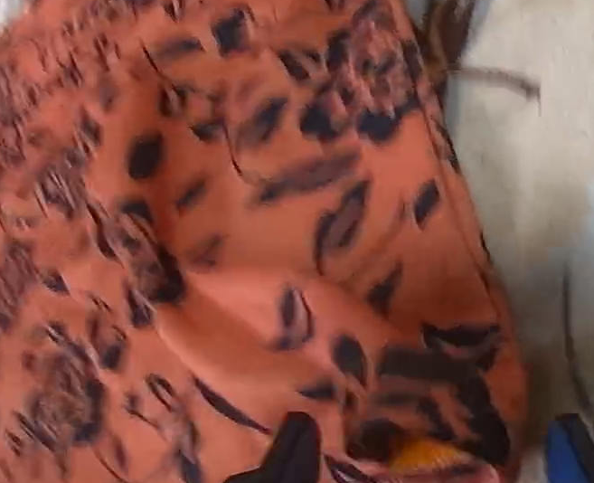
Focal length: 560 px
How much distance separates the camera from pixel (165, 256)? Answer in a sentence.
The range from the camera to pixel (165, 256) is 22.2 cm.
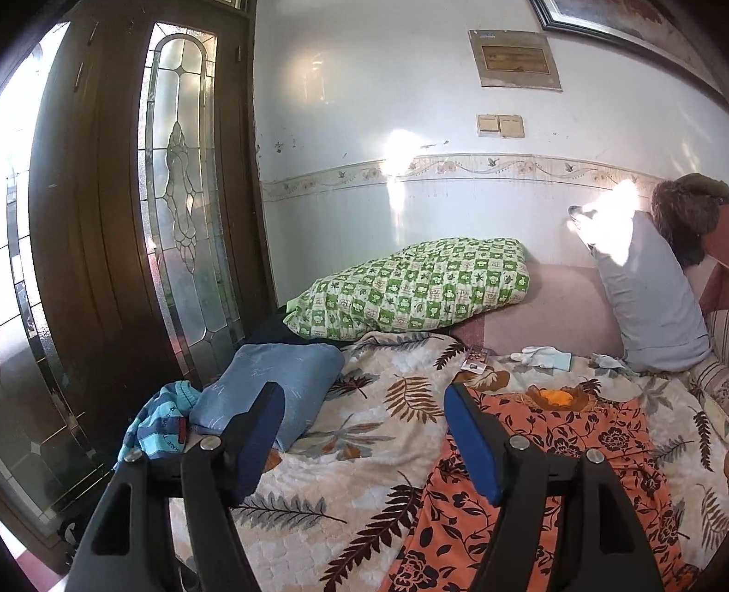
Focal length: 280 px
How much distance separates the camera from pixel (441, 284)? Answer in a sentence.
The range from the camera to pixel (441, 284) is 71.4 cm.
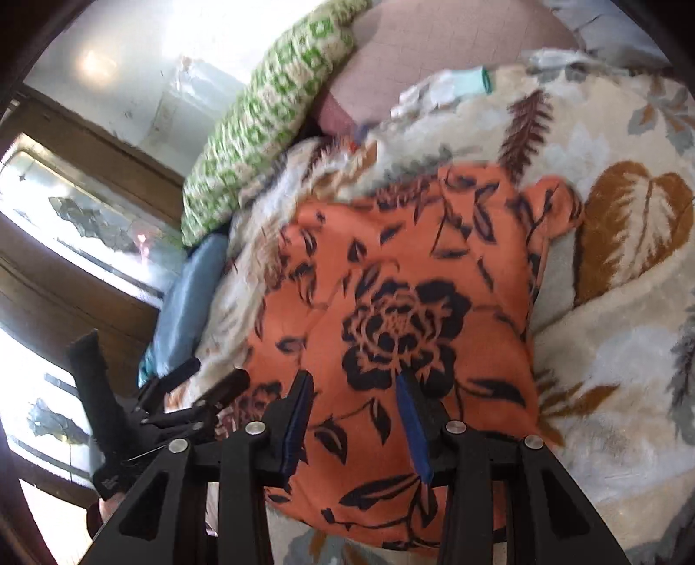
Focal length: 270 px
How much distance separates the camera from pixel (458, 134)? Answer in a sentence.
The range from the camera to pixel (458, 134) is 25.5 cm.
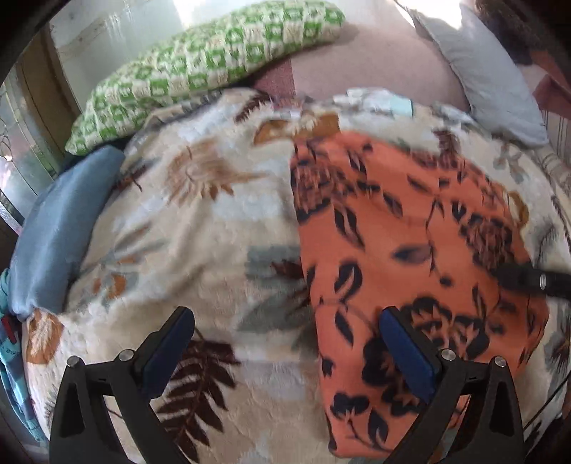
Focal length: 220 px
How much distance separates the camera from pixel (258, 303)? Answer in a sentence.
The range from the camera to pixel (258, 303) is 17.3 cm.
